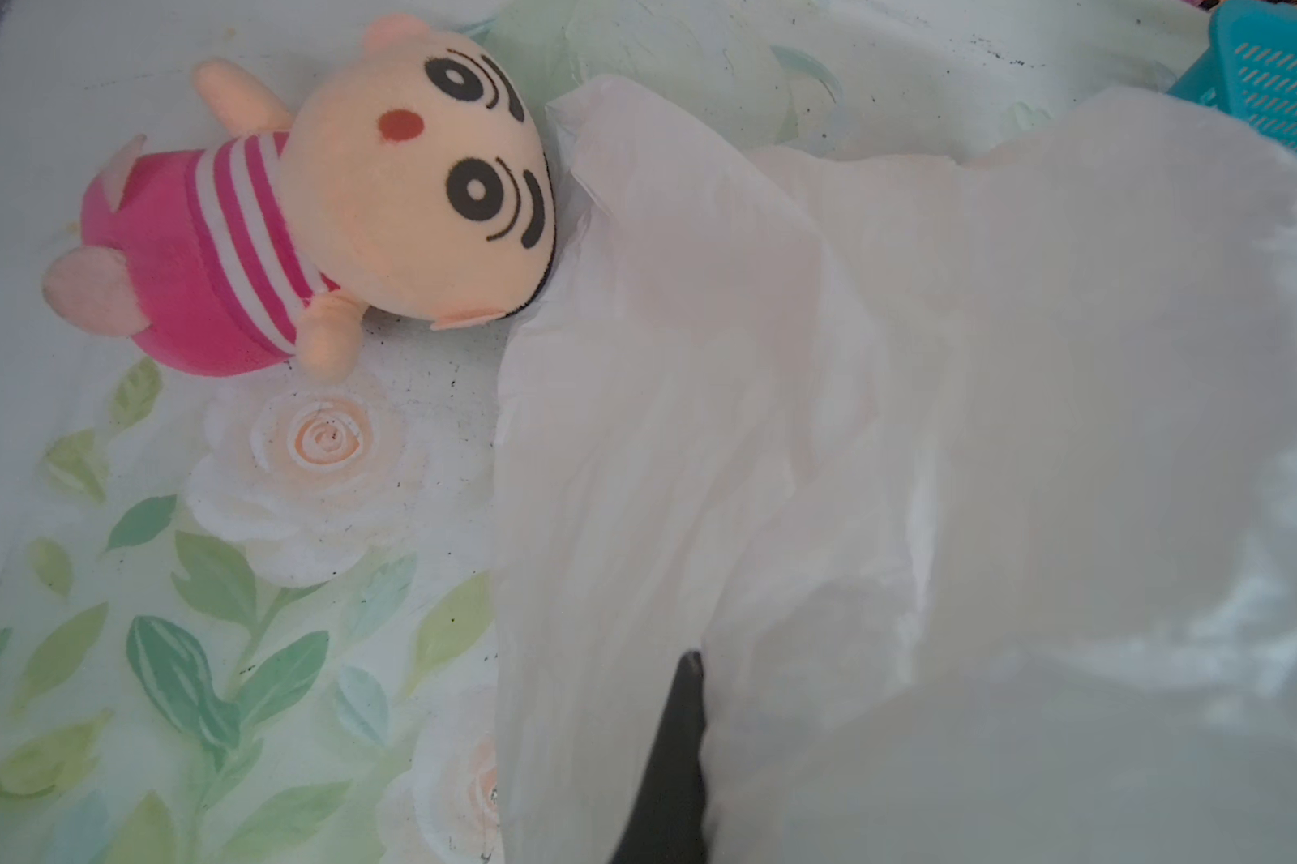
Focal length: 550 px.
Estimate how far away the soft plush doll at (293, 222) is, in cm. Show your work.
Actual span ~ 12.2 cm
Edges: (257, 80), (333, 379)
Span in the image = sqrt((333 - 257)**2 + (379 - 80)**2) = 309 px
Distance from the camera = focal length * actual span / span in the image = 550 * 12.2 / 309 = 21.7 cm
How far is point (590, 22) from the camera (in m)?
0.337
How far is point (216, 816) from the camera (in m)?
0.231
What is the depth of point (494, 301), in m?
0.235
